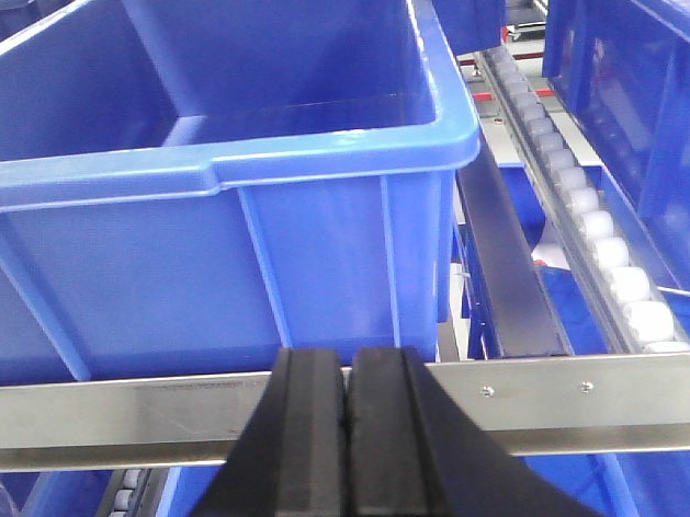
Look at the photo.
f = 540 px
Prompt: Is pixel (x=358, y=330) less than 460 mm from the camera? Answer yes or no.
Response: yes

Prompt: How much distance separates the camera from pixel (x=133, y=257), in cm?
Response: 29.6 cm

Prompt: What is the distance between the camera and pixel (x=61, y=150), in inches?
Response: 19.4 in

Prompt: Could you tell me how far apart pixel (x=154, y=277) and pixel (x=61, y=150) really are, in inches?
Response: 10.3 in

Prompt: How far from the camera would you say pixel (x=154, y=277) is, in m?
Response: 0.305 m

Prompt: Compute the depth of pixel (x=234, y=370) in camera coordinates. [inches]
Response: 14.1 in

